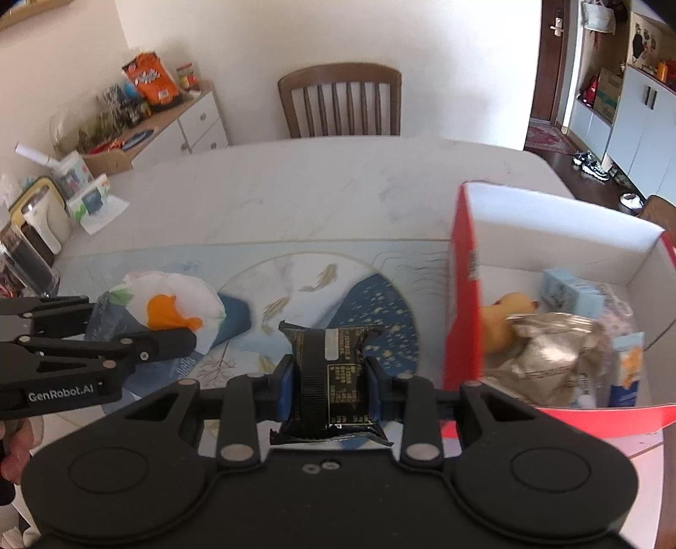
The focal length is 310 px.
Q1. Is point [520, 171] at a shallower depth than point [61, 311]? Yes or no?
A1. no

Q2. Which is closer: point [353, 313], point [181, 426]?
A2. point [181, 426]

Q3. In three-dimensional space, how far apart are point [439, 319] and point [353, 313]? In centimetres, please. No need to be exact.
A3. 9

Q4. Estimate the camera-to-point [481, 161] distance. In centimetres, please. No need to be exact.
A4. 48

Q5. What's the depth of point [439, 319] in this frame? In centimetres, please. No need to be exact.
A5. 31

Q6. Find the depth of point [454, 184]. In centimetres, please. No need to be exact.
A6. 45

